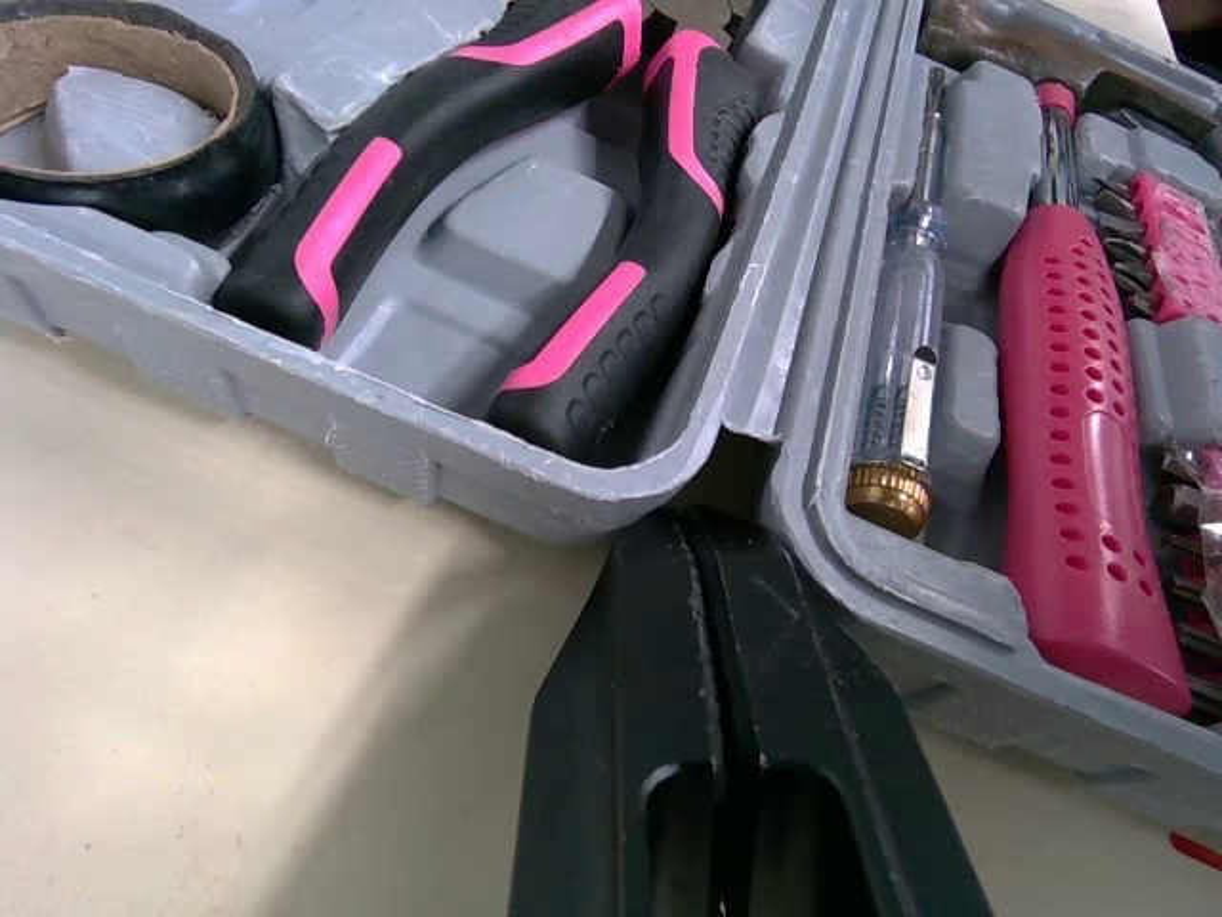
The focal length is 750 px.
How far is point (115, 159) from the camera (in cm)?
9.0
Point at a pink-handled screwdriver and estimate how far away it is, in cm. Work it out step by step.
Pixel: (1079, 442)
Opposite edges: (1000, 420), (1132, 397)
Size in the image = √((1132 − 1000)² + (420 − 397)²) = 134 px
Physical size ≈ 2.0 cm
Distance = focal length × physical size / size in the image = 750 × 2.0 / 134 = 11.2 cm
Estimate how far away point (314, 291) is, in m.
0.083
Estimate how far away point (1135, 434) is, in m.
0.110
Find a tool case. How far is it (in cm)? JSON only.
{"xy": [442, 470], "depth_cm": 8.1}
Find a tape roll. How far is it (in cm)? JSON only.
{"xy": [155, 195], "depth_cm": 8.6}
